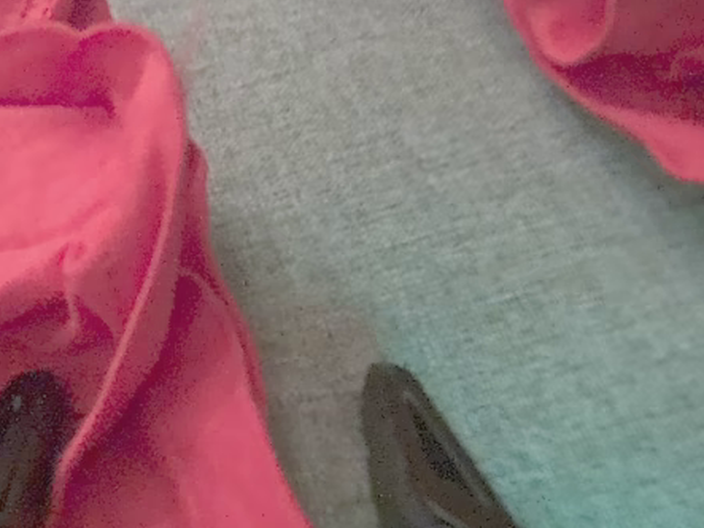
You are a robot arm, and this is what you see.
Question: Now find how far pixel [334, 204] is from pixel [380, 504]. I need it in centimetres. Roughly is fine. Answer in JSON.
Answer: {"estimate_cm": 5}

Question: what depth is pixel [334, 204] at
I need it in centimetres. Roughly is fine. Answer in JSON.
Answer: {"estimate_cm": 12}

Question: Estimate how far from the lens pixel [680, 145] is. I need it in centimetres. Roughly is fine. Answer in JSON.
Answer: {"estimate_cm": 11}

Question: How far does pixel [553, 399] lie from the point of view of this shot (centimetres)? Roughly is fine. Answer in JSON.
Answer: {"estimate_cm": 10}

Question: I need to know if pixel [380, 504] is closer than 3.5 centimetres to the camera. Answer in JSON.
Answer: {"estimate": false}

